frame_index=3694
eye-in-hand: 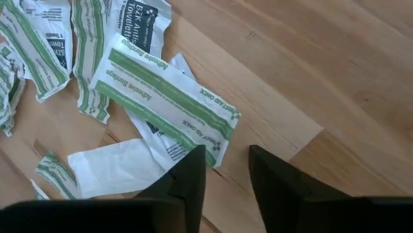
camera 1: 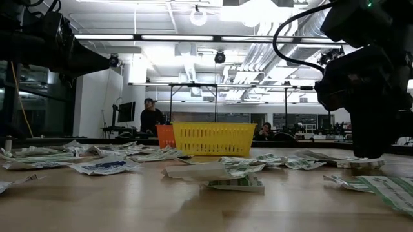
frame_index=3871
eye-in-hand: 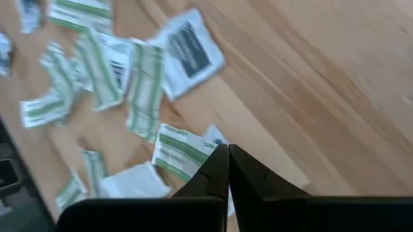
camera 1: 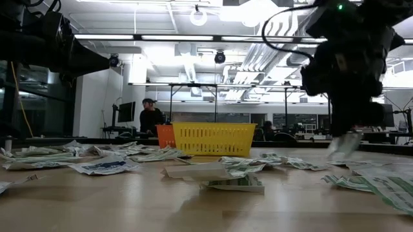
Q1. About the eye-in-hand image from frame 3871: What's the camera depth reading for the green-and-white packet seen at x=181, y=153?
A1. 163 millimeters

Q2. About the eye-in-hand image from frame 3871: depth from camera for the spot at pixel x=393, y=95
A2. 100 millimeters

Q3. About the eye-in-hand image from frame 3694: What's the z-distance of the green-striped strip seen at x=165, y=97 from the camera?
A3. 115 millimeters

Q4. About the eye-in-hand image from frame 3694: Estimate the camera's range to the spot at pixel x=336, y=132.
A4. 89 millimeters

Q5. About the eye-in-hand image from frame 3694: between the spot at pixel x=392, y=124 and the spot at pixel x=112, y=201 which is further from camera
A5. the spot at pixel x=392, y=124

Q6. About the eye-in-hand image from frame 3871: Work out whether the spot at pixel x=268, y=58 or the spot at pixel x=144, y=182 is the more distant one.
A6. the spot at pixel x=144, y=182

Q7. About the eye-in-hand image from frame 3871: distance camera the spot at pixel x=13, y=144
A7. 318 millimeters

